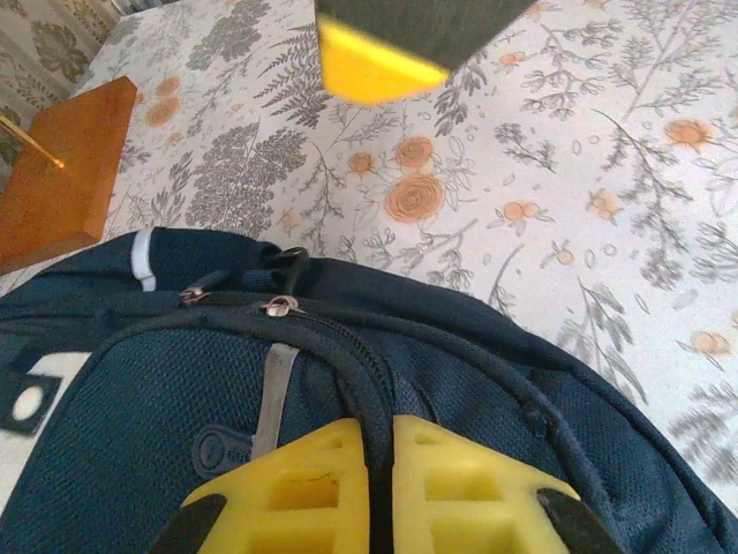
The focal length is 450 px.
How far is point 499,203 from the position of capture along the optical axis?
0.900 feet

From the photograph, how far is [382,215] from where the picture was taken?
0.979 feet

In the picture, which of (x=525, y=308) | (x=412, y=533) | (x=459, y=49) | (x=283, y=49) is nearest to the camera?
(x=412, y=533)

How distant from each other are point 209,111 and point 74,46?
0.992 feet

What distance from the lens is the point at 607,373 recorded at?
210 mm

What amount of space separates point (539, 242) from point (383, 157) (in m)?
0.130

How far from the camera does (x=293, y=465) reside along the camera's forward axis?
0.072m

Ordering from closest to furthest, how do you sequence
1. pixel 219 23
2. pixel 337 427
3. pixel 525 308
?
pixel 337 427 < pixel 525 308 < pixel 219 23

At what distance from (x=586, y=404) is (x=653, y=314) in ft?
0.391

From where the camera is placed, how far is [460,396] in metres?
0.119

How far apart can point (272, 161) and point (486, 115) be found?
167 mm

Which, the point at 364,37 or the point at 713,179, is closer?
the point at 364,37

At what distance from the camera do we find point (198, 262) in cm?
24.6

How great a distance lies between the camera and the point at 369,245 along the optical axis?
11.41 inches

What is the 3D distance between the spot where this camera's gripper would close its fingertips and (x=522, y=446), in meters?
0.039

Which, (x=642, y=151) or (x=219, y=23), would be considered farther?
(x=219, y=23)

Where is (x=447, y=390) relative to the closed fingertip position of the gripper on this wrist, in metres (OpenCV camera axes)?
(0.018, -0.004, 0.026)

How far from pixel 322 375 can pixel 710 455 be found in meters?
0.173

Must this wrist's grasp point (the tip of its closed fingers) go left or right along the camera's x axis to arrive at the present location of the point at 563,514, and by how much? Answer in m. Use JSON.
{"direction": "right", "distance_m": 0.023}

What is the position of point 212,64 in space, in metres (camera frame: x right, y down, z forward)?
(-0.168, -0.224, 0.467)

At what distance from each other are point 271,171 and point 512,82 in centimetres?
19.2

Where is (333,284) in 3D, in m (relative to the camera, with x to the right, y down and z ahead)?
(-0.017, 0.003, 0.195)

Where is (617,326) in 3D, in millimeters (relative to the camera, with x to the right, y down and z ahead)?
(120, 24, 219)

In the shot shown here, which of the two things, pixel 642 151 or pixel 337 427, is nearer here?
pixel 337 427

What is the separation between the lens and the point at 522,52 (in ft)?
1.088

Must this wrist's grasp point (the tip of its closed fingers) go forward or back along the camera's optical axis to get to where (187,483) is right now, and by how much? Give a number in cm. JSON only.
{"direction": "forward", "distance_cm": 3.2}

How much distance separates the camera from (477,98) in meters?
0.323
